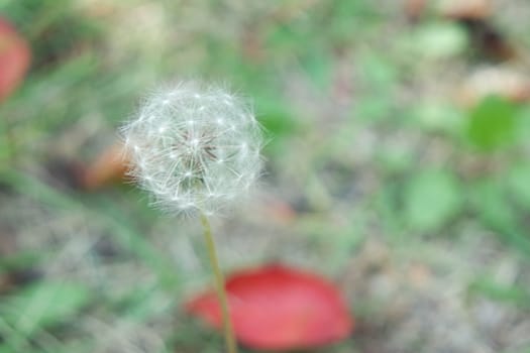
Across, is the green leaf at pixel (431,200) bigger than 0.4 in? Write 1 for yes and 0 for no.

1

